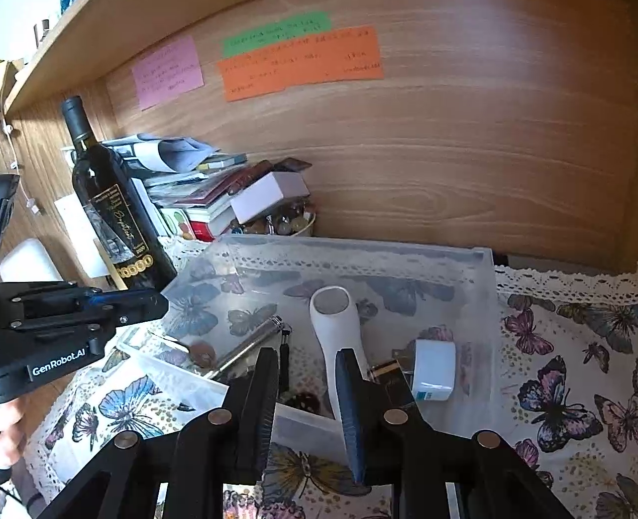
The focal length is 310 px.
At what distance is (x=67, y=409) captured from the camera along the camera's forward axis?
216mm

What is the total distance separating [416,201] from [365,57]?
0.591 feet

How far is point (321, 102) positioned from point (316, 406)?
317mm

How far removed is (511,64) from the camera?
0.220 metres

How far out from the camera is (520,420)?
6.38 inches

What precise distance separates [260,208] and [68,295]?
238 mm

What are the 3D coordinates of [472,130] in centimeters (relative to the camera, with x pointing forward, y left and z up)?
(28.2, -16.5, 14.1)

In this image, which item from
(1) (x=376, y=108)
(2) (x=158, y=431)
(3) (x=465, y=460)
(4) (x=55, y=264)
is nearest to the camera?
(3) (x=465, y=460)

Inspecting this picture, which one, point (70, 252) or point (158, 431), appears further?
point (70, 252)

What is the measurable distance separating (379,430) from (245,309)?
0.261 metres

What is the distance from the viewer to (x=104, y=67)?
1.047ft

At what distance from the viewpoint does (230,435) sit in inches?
2.69

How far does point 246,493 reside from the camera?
156mm

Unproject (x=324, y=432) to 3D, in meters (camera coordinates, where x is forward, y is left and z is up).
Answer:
(0.134, -0.004, -0.084)

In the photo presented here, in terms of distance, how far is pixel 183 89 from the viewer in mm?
370

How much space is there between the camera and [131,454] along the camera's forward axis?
0.054m

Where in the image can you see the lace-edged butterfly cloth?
[586,403]

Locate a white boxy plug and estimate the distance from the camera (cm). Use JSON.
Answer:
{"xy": [434, 368], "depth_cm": 18.3}

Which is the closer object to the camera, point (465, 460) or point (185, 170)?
point (465, 460)
